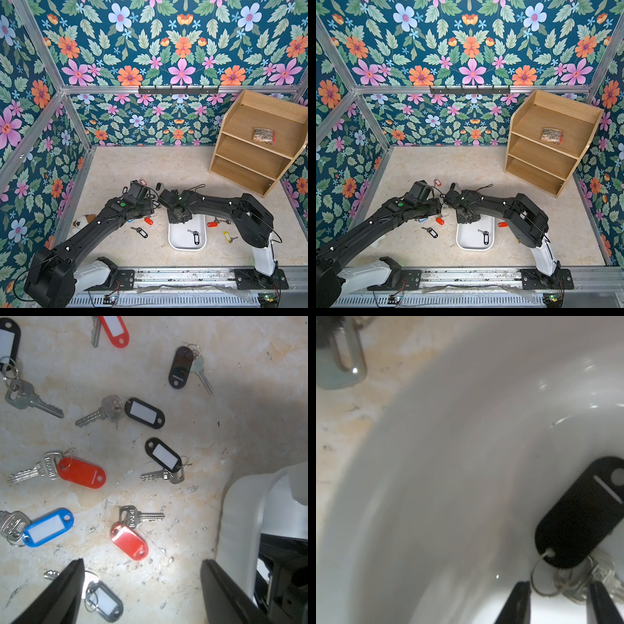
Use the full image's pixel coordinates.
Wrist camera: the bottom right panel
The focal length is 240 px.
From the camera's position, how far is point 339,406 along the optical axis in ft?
0.353

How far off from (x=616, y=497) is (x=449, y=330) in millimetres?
84

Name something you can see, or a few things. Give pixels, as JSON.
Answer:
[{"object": "storage box", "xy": [458, 398]}]

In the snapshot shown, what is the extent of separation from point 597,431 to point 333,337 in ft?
0.320

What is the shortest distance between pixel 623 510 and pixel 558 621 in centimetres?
5.7

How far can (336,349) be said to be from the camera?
0.102m

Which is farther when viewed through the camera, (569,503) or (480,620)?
(480,620)

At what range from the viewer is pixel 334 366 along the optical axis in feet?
0.340

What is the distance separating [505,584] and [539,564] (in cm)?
1.8

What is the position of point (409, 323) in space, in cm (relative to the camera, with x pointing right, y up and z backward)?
(-1.9, 4.7, -9.1)

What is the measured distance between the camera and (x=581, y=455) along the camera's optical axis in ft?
0.272

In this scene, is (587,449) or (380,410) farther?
(380,410)

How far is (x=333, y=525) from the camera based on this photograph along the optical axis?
4.85 inches

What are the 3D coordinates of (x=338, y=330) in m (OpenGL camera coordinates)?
(-0.042, 0.045, -0.099)

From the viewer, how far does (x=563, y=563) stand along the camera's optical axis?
0.316ft

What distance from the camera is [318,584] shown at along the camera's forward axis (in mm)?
134

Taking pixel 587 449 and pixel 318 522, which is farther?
pixel 318 522

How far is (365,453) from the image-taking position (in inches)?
4.33
